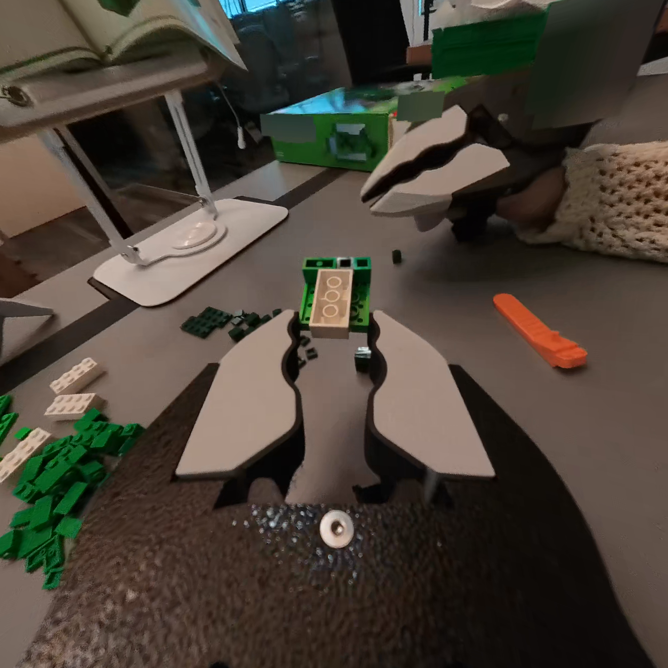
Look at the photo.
lens-to-surface at x=296, y=556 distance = 0.046 metres
depth at the surface at x=546, y=164 = 0.179 metres
distance camera to the surface at x=255, y=93 = 2.916 metres
depth to the surface at x=17, y=182 = 2.443 metres
